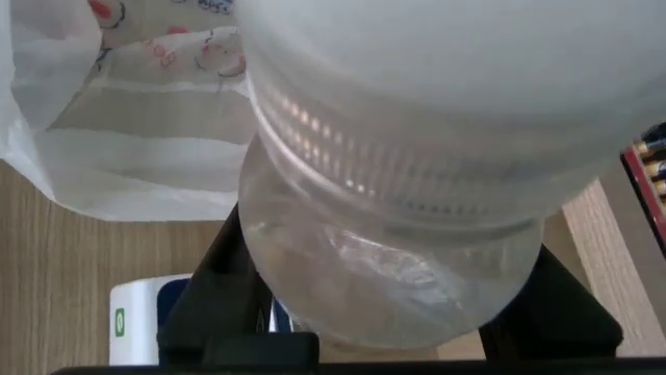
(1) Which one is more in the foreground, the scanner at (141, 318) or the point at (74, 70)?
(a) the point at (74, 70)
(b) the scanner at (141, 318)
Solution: b
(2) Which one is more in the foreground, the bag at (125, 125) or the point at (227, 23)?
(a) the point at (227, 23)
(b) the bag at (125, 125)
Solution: b
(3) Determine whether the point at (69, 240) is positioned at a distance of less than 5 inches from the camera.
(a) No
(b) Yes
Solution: a
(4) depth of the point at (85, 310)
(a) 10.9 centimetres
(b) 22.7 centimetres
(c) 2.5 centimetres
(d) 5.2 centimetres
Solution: b
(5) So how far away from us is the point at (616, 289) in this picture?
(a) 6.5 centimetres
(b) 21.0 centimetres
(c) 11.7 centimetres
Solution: b
